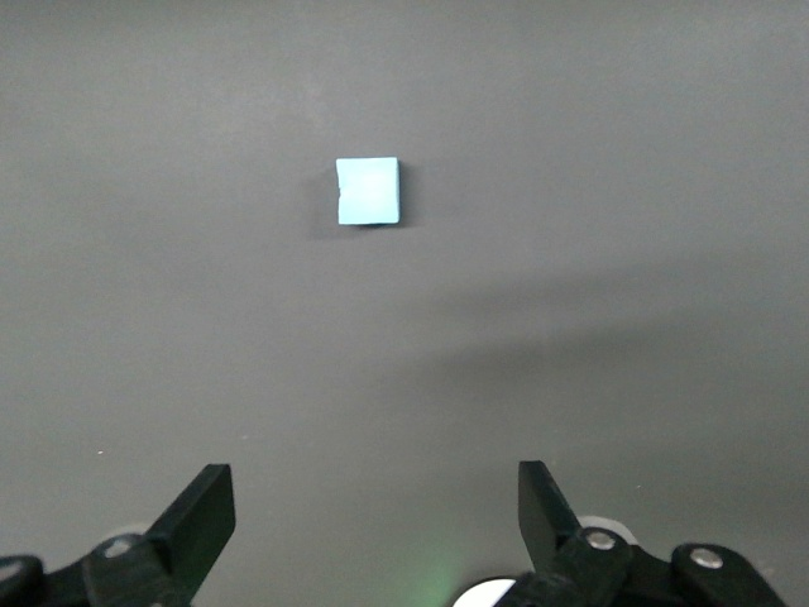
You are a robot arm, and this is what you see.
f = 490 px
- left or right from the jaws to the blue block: left
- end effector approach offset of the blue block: 0.330 meters
